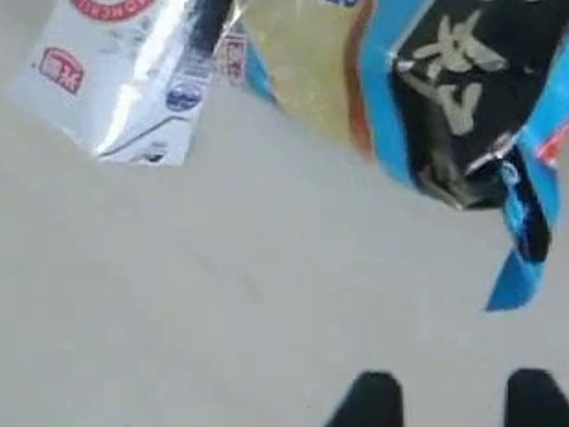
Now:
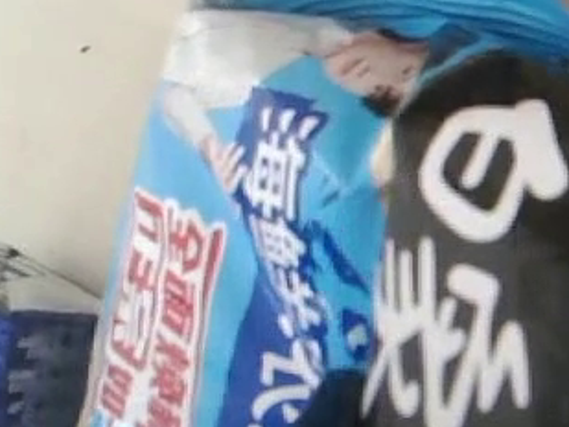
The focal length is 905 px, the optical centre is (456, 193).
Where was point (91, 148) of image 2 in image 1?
out of view
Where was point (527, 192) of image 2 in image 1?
out of view
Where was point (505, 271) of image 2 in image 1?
out of view
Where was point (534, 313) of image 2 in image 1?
out of view
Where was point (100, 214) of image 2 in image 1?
out of view
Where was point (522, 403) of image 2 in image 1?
out of view
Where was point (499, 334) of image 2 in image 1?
out of view
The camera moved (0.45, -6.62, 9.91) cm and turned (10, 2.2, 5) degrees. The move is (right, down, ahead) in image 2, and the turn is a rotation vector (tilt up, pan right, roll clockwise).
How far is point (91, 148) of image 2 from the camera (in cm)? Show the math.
Same point in image 1: out of view, so can't triangulate
Depth ≈ 22.2 cm
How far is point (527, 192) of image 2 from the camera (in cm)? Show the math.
Same point in image 1: out of view, so can't triangulate
Depth ≈ 8.1 cm
